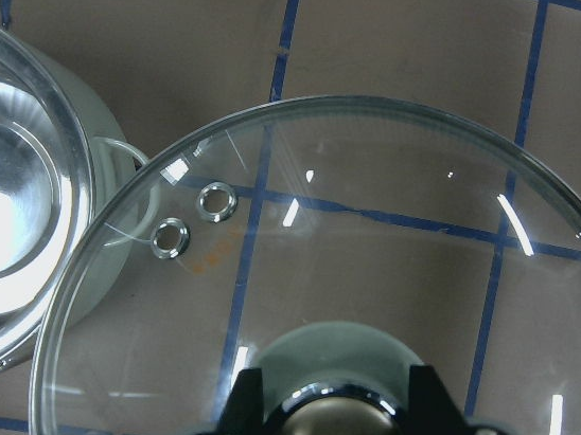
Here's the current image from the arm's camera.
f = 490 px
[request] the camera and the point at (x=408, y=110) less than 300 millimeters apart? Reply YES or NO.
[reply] YES
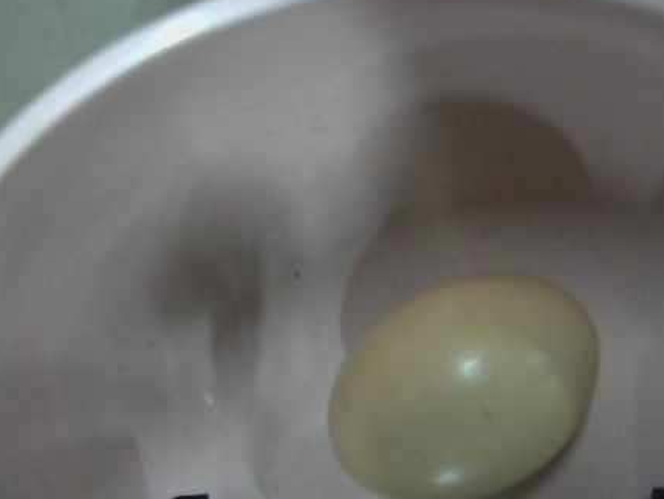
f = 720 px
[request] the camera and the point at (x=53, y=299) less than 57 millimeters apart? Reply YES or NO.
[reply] NO
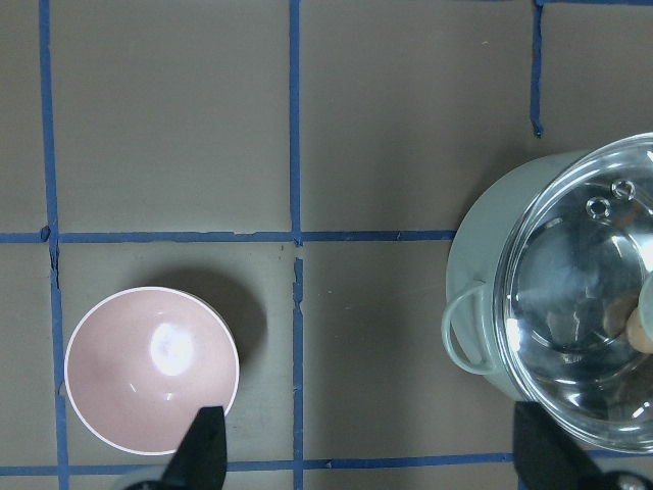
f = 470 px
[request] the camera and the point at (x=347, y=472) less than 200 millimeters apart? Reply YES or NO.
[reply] NO
